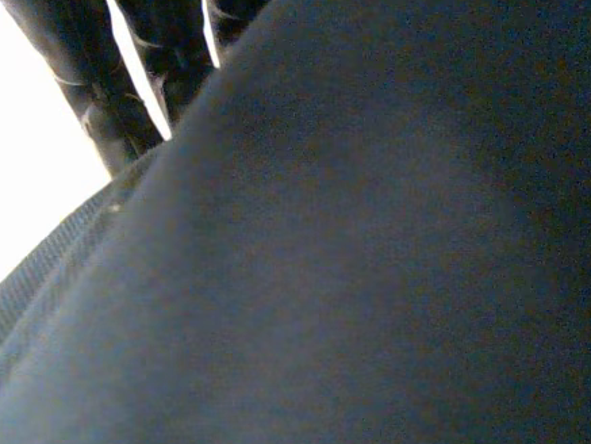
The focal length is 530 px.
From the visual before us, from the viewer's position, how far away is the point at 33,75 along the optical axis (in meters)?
0.586

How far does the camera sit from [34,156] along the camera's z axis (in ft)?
1.937

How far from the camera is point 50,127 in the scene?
0.589 meters

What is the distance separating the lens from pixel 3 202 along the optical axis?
1.955 feet

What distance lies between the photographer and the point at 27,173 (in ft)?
1.943

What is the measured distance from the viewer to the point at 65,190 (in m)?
0.591

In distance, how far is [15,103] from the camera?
1.924ft
